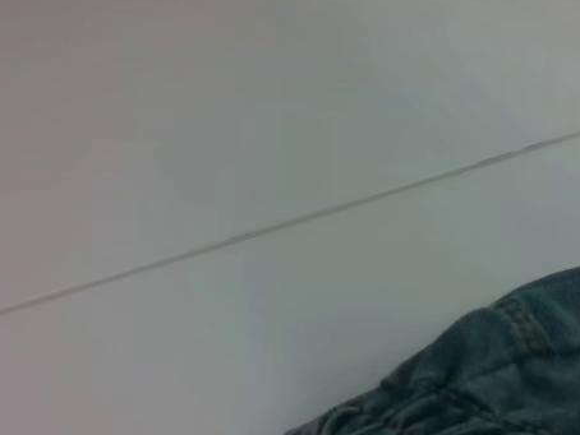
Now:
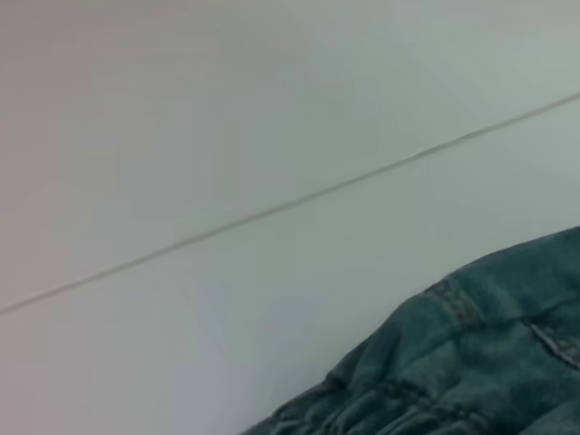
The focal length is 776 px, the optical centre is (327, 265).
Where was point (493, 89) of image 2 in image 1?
[557, 99]
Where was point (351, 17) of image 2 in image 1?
[415, 12]
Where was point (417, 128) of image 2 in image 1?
[476, 131]
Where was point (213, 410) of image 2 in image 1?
[258, 402]
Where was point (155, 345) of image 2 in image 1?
[202, 330]
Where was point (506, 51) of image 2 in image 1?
[571, 60]
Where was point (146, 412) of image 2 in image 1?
[190, 398]
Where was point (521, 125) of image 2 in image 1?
out of view
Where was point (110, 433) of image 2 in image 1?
[154, 415]
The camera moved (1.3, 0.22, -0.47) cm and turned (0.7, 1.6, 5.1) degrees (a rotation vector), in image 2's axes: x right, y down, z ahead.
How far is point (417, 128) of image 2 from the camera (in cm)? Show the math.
In image 1: (476, 131)
Lens distortion: small
Without the rotation = (476, 131) rotated by (-0.7, -1.6, -5.1) degrees = (441, 130)
Shift in x = 441 - 417 = 24 px
Pixels from centre = 441 - 327 = 114 px
Depth = (focal length · move right - pixels from centre · move ahead) / shift = (776 · 1.3 - 114 · (-0.47)) / 24 = (1008.8 - (-53.58)) / 24 = 1062.38 / 24 = 44.3 cm
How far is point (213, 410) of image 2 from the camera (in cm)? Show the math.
In image 1: (258, 402)
Lens distortion: small
Without the rotation = (258, 402) rotated by (-0.7, -1.6, -5.1) degrees = (249, 419)
Shift in x = 249 - 213 = 36 px
Pixels from centre = 249 - 327 = -78 px
Depth = (focal length · move right - pixels from centre · move ahead) / shift = (776 · 1.3 - (-78) · (-0.47)) / 36 = (1008.8 - 36.66) / 36 = 972.14 / 36 = 27.0 cm
